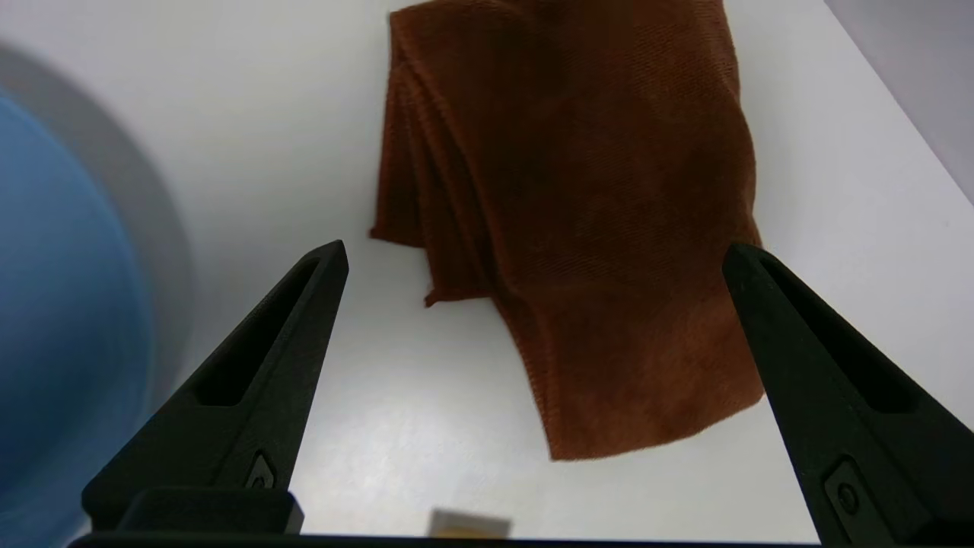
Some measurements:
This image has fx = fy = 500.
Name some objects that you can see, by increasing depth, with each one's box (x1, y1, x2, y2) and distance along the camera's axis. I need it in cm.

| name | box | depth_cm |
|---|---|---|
| blue bowl | [0, 89, 156, 548] | 18.2 |
| brown cloth | [372, 0, 762, 459] | 19.4 |

